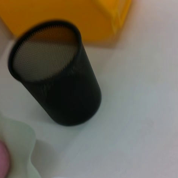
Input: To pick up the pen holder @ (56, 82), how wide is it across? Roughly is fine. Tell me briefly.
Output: It measures about 0.07 m.
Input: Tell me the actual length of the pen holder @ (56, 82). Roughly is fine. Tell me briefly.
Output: Estimated 0.13 m.
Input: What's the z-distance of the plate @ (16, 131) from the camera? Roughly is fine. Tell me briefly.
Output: About 0.26 m.
